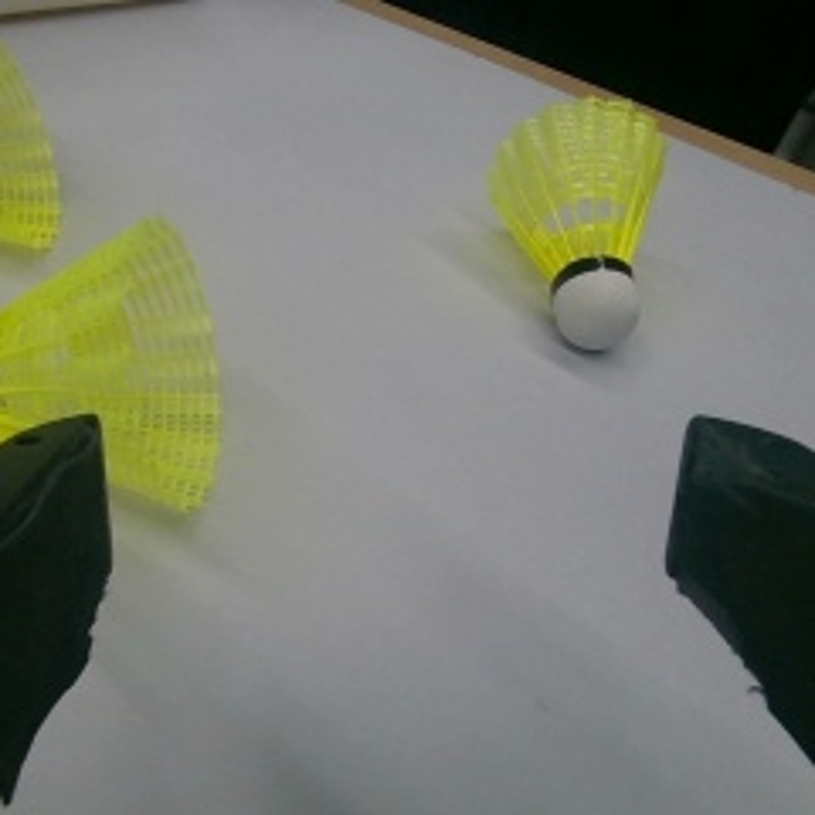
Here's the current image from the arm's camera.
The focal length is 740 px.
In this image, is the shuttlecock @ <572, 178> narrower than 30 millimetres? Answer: no
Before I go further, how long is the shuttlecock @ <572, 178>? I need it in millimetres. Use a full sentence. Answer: Lengthwise, the shuttlecock @ <572, 178> comes in at around 74 millimetres.
